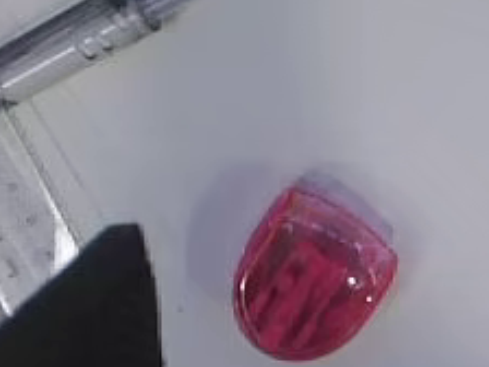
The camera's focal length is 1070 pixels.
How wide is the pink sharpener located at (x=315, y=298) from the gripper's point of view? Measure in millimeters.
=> ~38 millimeters.
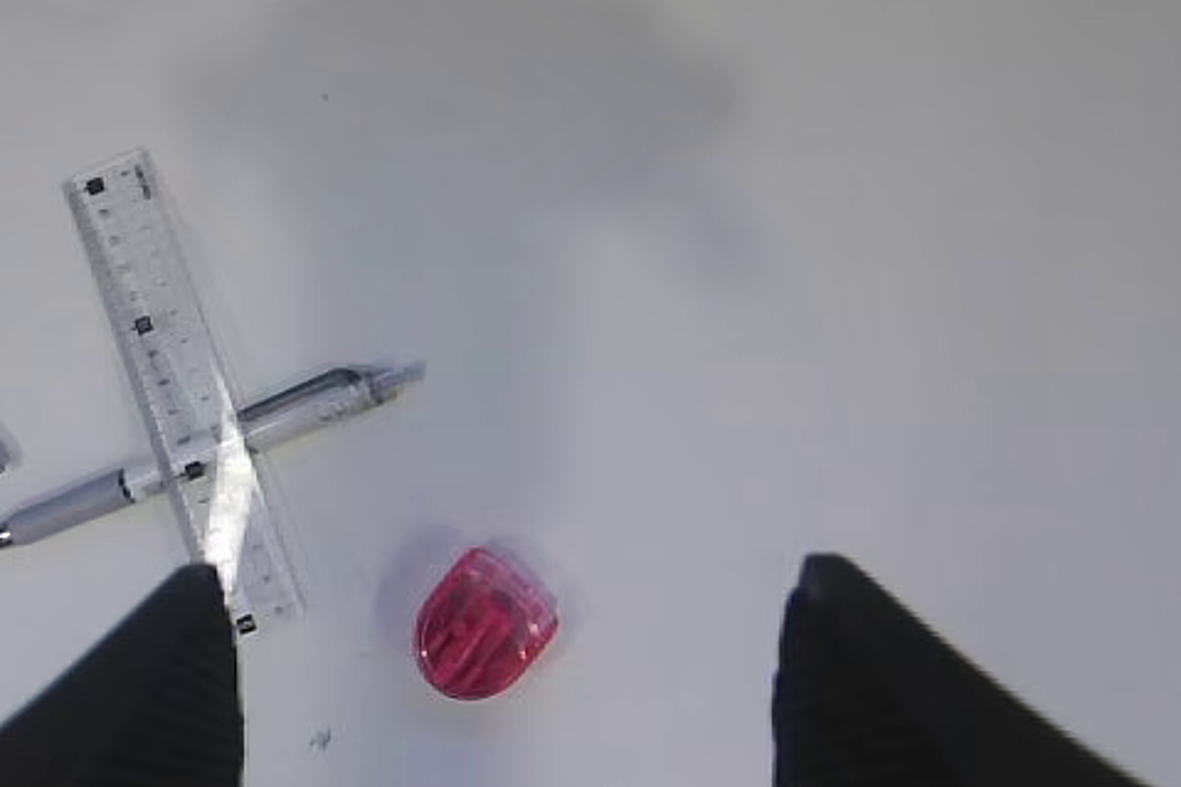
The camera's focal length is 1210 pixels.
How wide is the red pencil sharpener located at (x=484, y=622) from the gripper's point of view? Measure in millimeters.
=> ~46 millimeters.
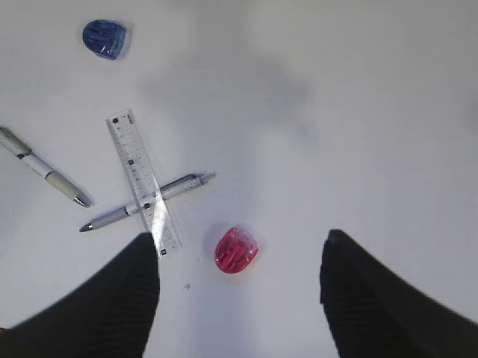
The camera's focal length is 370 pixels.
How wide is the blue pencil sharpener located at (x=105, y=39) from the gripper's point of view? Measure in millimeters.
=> ~42 millimeters.
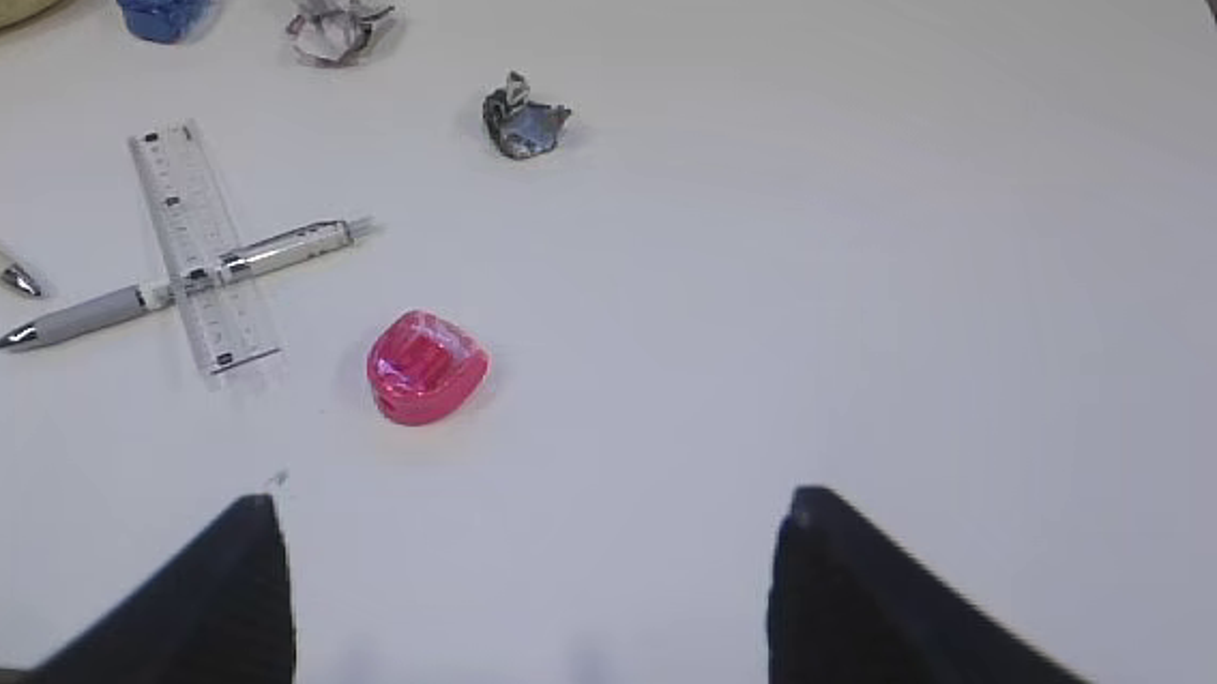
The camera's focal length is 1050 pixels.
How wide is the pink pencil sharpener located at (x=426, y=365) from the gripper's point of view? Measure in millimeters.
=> ~43 millimeters.
